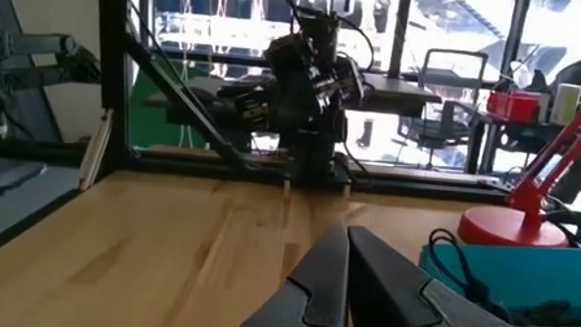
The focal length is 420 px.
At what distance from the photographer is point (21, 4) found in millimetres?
2909

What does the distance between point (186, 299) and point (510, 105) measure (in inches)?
85.23

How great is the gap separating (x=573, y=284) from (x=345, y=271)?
0.476 metres

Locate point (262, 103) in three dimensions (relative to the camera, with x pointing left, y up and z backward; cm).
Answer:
(3.9, 8.7, -60.9)

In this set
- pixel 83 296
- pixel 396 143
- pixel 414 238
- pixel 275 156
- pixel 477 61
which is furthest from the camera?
pixel 396 143

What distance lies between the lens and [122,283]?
43.2 cm

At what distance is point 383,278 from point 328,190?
0.680m

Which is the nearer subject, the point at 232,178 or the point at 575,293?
the point at 575,293

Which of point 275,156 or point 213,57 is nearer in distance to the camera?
point 275,156

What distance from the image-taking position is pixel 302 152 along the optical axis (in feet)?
2.471

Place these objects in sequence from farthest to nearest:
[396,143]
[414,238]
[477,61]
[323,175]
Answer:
[396,143], [477,61], [323,175], [414,238]

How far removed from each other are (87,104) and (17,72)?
2870mm

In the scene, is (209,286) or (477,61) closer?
(209,286)

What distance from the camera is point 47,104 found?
3.289m

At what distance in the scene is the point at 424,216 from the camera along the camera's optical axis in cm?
67.4

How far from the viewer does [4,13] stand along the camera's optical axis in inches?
105.45

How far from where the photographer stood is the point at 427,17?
11.239 feet

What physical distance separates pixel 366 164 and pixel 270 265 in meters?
0.435

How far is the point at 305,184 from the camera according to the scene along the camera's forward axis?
75.0 centimetres

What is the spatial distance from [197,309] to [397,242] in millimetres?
297

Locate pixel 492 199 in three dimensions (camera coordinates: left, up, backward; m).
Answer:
(-0.375, -0.066, -0.758)

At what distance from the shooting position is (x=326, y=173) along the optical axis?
74.7cm

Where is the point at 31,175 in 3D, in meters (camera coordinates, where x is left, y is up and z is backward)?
(1.809, -0.088, -3.013)
